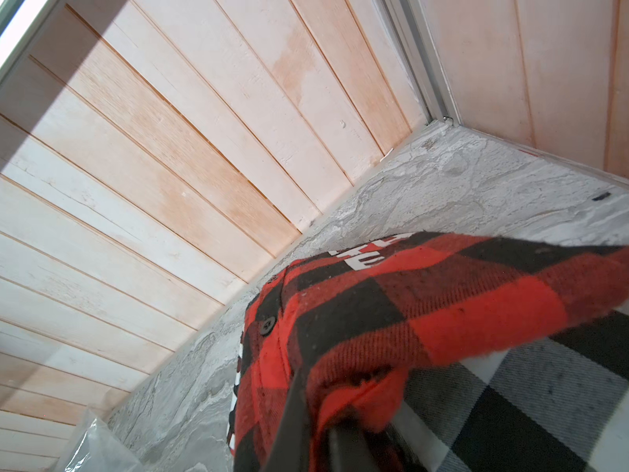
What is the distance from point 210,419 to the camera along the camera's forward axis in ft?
1.20

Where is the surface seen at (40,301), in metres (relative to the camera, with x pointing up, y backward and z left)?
(-0.095, -0.418, 0.427)

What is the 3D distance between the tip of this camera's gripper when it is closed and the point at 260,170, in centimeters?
34.3

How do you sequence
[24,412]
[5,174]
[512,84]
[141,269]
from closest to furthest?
[512,84] → [5,174] → [141,269] → [24,412]

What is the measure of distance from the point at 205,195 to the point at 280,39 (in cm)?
22.1

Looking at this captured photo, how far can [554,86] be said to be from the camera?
9.86 inches

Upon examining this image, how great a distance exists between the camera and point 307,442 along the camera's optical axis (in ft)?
0.20

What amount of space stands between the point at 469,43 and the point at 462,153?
118mm

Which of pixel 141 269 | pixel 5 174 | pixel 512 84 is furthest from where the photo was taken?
pixel 141 269

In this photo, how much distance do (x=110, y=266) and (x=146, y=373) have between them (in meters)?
0.26

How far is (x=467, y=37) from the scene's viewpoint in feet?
0.99

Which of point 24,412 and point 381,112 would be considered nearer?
point 381,112

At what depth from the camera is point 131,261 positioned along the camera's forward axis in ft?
1.39

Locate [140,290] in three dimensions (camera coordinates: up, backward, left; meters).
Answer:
(-0.086, -0.458, 0.298)

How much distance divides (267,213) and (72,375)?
478 mm

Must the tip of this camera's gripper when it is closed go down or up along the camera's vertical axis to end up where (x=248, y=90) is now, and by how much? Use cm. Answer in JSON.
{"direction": "up", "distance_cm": 22.5}

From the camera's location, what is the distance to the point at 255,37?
0.32 m

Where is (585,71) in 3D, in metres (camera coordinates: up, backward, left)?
(0.131, -0.221, -0.232)

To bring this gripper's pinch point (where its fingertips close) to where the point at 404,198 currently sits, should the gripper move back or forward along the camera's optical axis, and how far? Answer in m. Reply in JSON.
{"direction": "forward", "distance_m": 0.258}

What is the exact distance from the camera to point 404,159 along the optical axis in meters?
0.40

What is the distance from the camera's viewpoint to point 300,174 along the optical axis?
411mm

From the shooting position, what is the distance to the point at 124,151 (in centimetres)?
34.8

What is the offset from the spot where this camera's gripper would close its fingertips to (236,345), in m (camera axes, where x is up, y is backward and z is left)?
(-0.109, -0.316, 0.122)

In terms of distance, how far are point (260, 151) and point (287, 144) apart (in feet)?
0.13

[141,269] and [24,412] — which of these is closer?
[141,269]

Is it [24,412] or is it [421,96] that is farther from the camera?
[24,412]

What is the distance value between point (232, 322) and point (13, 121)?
362 millimetres
